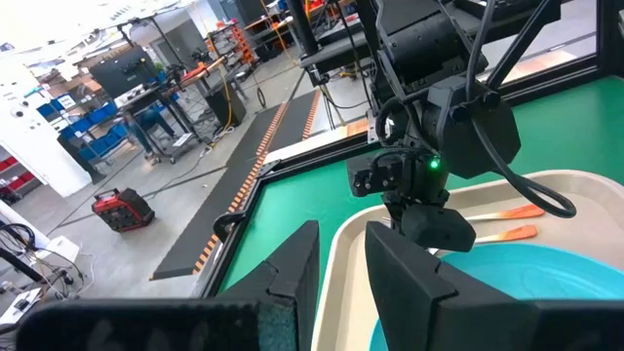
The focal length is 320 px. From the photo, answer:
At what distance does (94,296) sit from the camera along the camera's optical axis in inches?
116.07

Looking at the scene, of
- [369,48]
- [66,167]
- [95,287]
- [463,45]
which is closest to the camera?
[463,45]

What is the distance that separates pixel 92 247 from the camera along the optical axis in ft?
12.859

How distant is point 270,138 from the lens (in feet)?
13.668

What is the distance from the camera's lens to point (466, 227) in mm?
291

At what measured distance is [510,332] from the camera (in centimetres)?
4.1

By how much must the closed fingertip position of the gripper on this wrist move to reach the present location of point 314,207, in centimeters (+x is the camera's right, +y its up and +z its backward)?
(-1.1, -4.4, -59.4)

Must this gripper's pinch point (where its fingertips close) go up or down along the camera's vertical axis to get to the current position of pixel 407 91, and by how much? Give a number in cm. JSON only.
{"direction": "up", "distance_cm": 10.3}

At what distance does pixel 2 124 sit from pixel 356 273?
6544 millimetres

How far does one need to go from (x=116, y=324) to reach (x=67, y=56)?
6682mm

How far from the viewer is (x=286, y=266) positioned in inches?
2.81

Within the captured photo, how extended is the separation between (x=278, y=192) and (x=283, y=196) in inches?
1.26

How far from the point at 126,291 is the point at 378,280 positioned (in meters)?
3.337

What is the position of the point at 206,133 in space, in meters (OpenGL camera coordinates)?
(-1.909, 0.804, -5.531)

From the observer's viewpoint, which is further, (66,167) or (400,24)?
(66,167)

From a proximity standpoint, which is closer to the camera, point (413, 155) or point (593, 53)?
point (413, 155)

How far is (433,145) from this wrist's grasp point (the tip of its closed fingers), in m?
0.212

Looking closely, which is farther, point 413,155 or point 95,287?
point 95,287

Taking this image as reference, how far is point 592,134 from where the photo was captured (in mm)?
521

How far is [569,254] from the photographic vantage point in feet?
1.084

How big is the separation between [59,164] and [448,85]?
6836mm

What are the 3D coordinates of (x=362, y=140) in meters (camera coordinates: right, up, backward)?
(0.127, 0.103, -0.853)

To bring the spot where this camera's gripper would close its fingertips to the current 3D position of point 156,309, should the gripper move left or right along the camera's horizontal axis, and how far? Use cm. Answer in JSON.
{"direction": "left", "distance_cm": 2.8}

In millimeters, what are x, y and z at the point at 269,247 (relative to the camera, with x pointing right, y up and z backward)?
(-94, -142, -656)

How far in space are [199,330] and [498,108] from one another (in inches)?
10.28

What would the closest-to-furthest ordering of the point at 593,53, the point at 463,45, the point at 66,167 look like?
the point at 463,45 → the point at 593,53 → the point at 66,167

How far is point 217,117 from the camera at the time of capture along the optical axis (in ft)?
17.796
